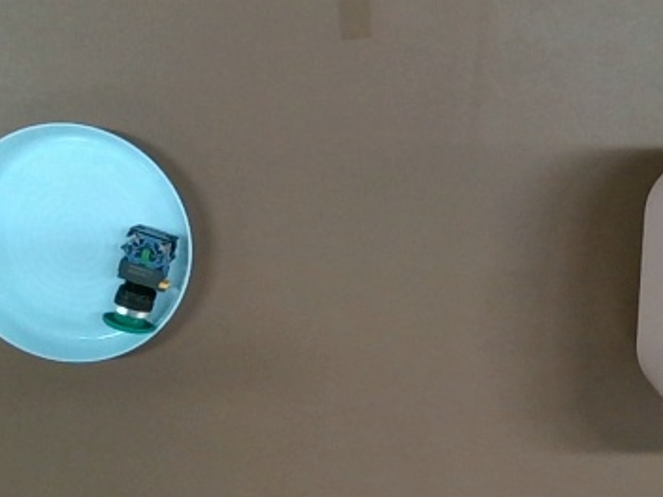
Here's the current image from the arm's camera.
### What distance separates the surface at (213, 475) from the camera? [cm] Reply in plain English.
Maybe 61.6 cm.

### If you measured straight from the surface at (257, 364) to the surface at (213, 475) with a ruler, what would you get? [cm] Reply in plain English.
10.5 cm or so.

### What's the distance between the surface at (492, 403) and the surface at (370, 106)? [cm] Reply in plain English.
~26.3 cm

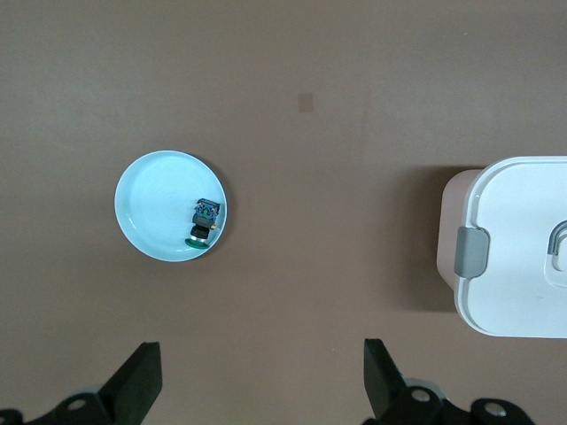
### What distance separates the surface at (313, 292) from the camera? [cm] Reply in plain English.
Maybe 60.6 cm.

### If you measured straight from the surface at (539, 272) to the surface at (313, 292) with a ruler, what would you get? [cm] Reply in plain English.
33.2 cm or so.

### What's the distance between the surface at (203, 26) and the surface at (91, 367)? [cm] Reply in plain English.
~63.6 cm

